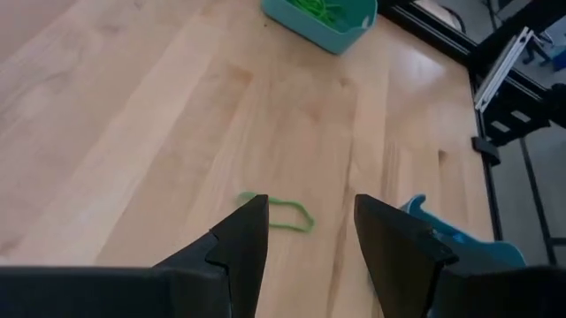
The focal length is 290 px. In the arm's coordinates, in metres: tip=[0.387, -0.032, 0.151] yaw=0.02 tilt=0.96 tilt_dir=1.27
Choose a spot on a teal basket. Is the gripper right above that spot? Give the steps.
Teal basket: at (334, 39)
Where the gripper would land: (221, 275)
Gap right in the image: about 0.108 m
Gap up in the image: about 0.298 m
Image right, in the arm's axes = (cos(yaw), sin(yaw)) = (cos(0.02), sin(0.02)) = (1.000, 0.020)
Image up, in the arm's axes = (-sin(yaw), cos(yaw)) = (-0.020, 1.000)
Move = gap right * image right + gap up * image up = 0.108 * (1.000, 0.020) + 0.298 * (-0.020, 1.000) = (0.102, 0.300) m
New position = tip + move = (0.387, -0.032) + (0.102, 0.300) = (0.489, 0.268) m
Distance to move = sqrt(0.102^2 + 0.300^2) = 0.317 m
Lined up (within 0.02 m)? 0.317 >= 0.02, so no
